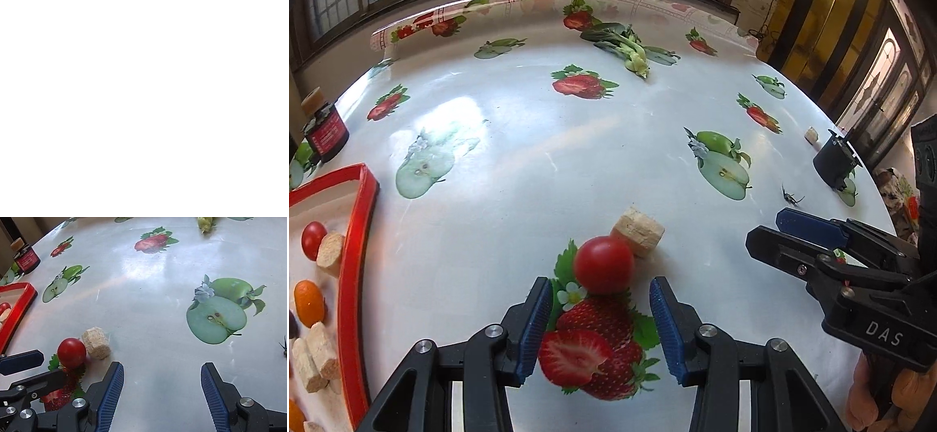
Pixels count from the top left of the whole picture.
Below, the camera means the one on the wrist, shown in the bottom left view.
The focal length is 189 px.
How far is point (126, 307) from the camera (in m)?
0.22
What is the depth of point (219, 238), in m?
0.27
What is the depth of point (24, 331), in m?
0.24
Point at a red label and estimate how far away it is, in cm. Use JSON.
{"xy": [27, 259], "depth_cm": 36.0}
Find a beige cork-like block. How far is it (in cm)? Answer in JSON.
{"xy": [96, 344], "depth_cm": 16.9}
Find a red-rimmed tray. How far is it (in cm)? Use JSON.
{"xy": [16, 318], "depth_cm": 24.9}
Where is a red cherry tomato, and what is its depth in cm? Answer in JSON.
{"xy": [71, 353], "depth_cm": 16.7}
